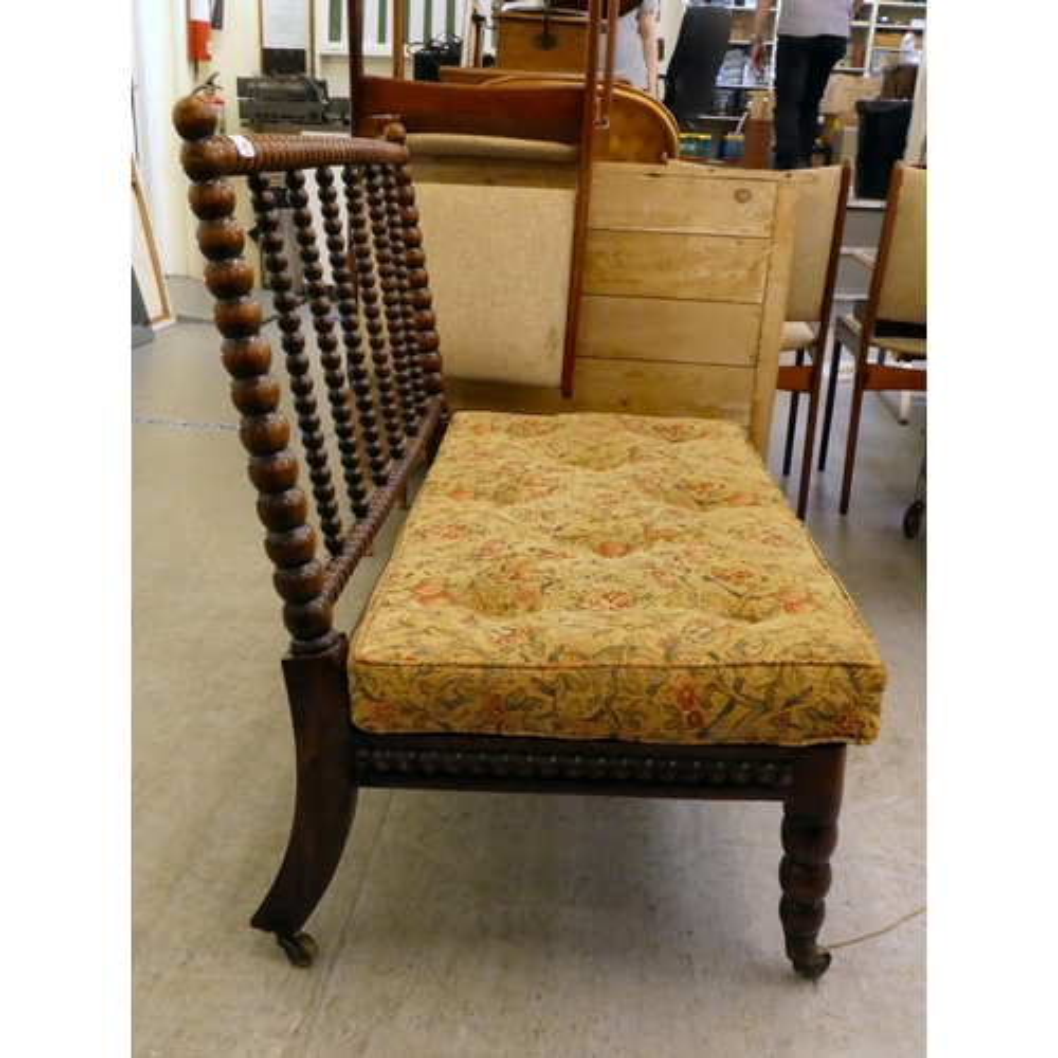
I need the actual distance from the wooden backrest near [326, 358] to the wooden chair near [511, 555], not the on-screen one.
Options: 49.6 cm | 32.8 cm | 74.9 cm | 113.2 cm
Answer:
32.8 cm
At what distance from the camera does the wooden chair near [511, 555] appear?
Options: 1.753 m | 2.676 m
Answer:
1.753 m
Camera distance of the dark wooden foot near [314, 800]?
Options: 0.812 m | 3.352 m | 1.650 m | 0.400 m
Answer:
1.650 m
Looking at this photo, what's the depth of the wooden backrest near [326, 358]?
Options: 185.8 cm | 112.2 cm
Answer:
185.8 cm
